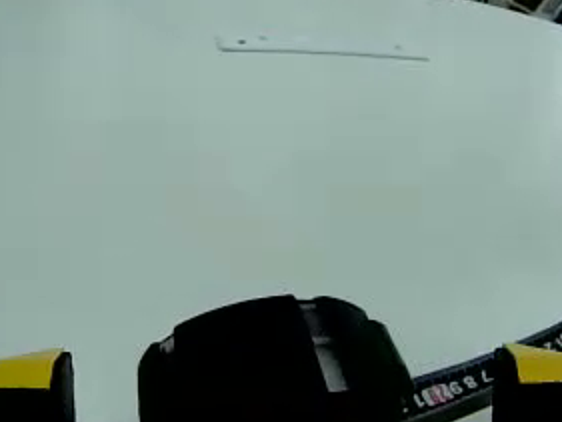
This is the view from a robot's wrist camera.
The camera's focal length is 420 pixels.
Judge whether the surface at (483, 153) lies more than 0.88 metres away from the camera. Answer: Nope.
